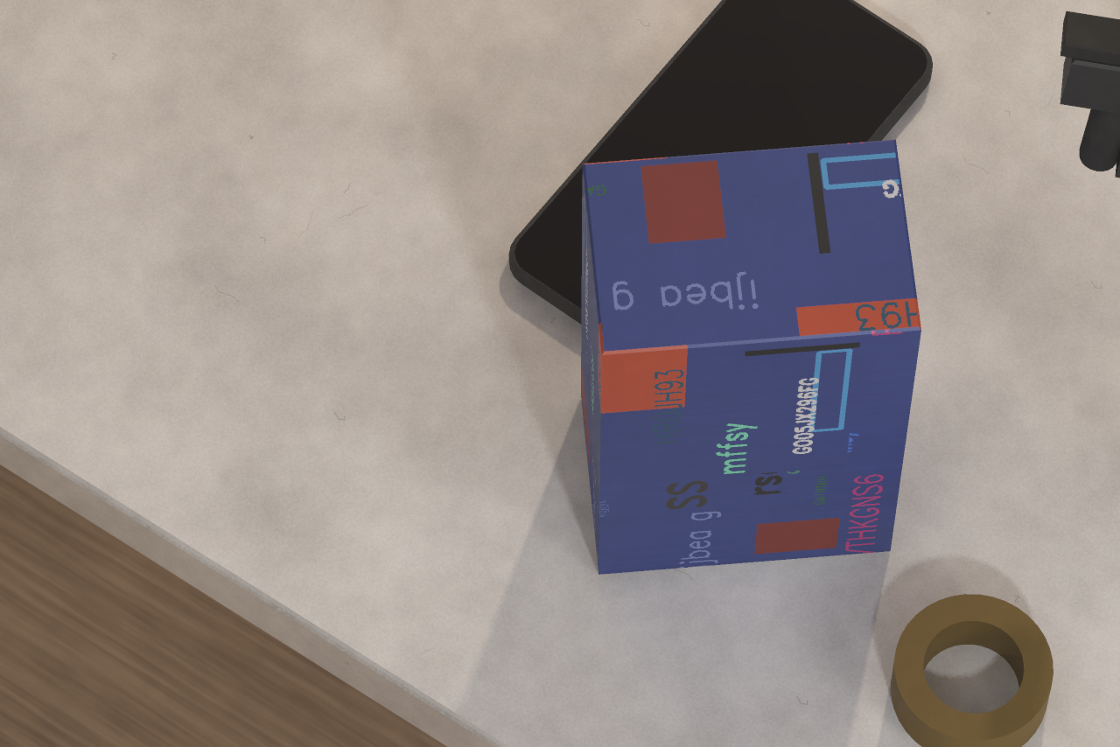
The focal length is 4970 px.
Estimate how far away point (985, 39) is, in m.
1.705
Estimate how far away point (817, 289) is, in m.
1.481
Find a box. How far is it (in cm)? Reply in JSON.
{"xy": [745, 354], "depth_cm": 148.0}
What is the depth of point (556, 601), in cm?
161.1
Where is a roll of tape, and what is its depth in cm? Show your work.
Position in the image: (984, 631)
Edge pixels: (892, 670), (1053, 670)
Size in the image = 1053 - 892 = 161 px
Physical size ≈ 5.1 cm
Distance = focal length * physical size / size in the image = 4970 * 5.1 / 161 = 157.4 cm
